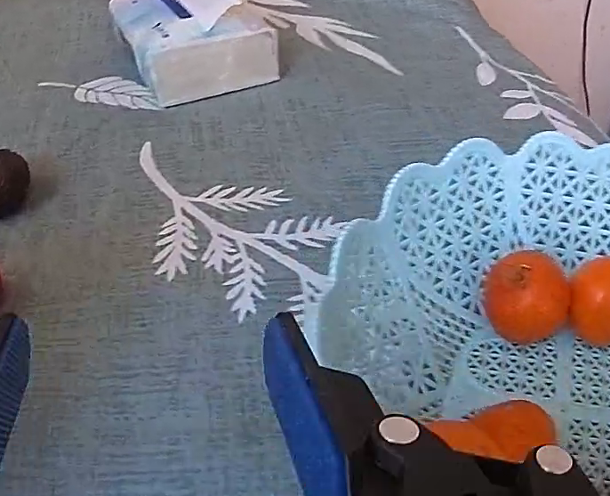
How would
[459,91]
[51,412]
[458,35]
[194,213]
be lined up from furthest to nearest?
[458,35], [459,91], [194,213], [51,412]

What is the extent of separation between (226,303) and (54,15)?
0.36 metres

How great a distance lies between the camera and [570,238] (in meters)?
0.25

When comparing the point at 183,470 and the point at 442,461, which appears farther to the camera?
the point at 183,470

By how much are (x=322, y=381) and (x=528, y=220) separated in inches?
7.33

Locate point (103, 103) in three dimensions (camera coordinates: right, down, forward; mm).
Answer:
(-136, -99, 347)

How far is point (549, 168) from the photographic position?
24.3 cm

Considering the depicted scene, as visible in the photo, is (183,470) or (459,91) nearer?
(183,470)

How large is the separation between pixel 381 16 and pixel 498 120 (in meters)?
0.18

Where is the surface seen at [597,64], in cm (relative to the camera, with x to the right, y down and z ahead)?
(87.3, -46.9, 134.8)

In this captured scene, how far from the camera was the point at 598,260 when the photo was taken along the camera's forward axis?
0.22 m

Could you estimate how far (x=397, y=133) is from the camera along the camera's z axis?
0.34m

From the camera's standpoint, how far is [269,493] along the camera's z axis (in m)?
0.18

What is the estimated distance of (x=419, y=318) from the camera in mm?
225

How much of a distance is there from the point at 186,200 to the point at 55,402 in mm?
129

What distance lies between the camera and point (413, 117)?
352 millimetres

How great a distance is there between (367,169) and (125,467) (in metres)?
0.21

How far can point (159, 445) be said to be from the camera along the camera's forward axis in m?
0.19

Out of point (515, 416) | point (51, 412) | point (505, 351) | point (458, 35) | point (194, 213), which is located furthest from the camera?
point (458, 35)

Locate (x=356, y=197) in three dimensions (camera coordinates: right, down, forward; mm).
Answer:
(28, -27, 296)

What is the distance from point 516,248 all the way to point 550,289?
41mm

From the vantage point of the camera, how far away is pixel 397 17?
1.528 feet

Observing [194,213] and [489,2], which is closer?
[194,213]
